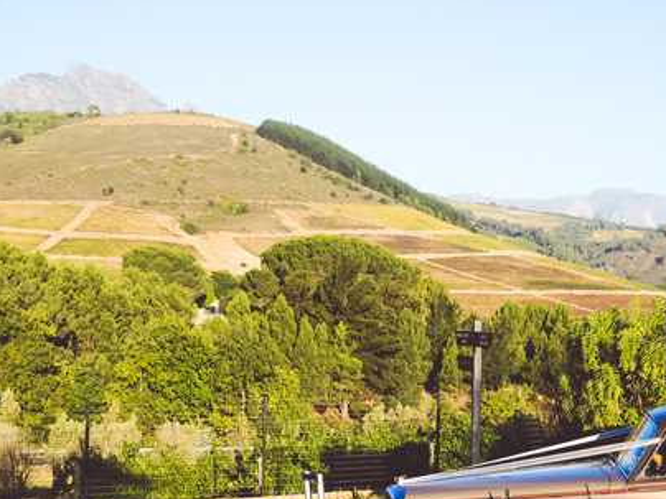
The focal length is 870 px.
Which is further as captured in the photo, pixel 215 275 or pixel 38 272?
pixel 215 275

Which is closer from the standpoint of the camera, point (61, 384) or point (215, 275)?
point (61, 384)

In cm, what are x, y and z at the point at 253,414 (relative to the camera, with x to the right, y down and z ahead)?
(-181, 379, 2005)

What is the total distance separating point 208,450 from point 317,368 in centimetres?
2856

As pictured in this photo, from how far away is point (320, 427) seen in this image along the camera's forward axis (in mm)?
14793

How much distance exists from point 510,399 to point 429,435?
1364 centimetres

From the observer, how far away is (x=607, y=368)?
42.6ft

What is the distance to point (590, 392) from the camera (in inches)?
519

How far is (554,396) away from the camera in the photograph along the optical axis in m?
15.6

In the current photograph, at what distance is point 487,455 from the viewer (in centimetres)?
1283

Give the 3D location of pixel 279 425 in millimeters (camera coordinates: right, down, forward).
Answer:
(-878, 2931, 14445)

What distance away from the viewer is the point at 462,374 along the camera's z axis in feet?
141

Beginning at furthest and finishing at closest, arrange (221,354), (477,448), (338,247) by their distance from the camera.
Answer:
1. (338,247)
2. (221,354)
3. (477,448)

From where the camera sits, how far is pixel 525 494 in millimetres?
5783

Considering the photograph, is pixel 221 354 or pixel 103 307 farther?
pixel 103 307

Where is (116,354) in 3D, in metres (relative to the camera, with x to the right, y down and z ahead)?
(-10.75, 5.38, 45.17)

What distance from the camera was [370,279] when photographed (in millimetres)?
53587

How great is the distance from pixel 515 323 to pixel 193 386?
83.1 ft

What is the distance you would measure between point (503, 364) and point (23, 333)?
907 inches

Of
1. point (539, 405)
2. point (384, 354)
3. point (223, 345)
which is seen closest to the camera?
point (539, 405)

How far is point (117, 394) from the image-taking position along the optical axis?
33.9 meters

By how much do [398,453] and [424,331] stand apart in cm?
3403

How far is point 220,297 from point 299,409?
5351 centimetres
